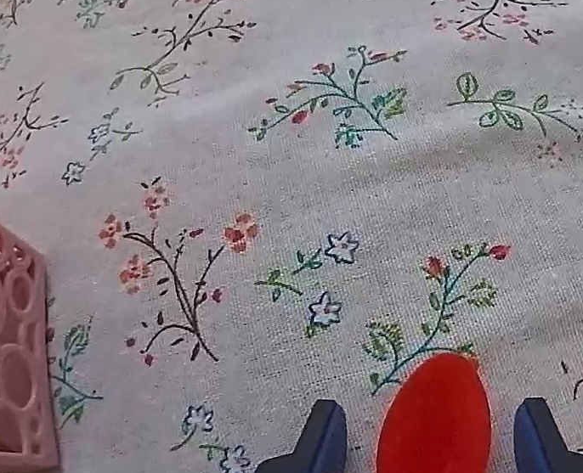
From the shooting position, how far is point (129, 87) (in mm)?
192

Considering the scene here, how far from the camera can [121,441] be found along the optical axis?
137mm

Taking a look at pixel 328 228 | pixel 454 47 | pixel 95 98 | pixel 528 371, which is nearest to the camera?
pixel 528 371

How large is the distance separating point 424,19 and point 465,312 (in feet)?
0.370

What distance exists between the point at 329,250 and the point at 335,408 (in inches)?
1.81

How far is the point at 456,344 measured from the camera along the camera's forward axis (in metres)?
0.130

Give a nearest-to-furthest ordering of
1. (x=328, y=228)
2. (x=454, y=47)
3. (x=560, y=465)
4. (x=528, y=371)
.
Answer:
(x=560, y=465) → (x=528, y=371) → (x=328, y=228) → (x=454, y=47)

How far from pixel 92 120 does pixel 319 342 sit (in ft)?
0.405

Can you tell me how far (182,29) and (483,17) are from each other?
11.9 centimetres

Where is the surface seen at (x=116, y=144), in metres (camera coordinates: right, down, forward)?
(-0.064, -0.033, 0.179)

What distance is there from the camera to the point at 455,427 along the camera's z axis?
0.380 ft

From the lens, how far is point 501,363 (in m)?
0.126

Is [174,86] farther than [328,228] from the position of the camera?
Yes

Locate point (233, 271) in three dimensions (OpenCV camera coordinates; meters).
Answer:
(-0.017, 0.010, 0.150)

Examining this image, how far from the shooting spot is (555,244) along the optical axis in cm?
13.5

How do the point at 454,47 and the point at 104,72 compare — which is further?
the point at 104,72

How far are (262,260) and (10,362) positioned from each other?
81 millimetres

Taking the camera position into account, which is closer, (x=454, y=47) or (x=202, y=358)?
(x=202, y=358)

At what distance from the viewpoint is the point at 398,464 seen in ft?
0.381

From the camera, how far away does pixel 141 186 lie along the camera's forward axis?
16.9 cm

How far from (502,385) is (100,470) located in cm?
11.6

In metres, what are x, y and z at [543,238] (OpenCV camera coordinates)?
(0.071, 0.000, 0.137)

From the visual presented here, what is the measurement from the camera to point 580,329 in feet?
0.409
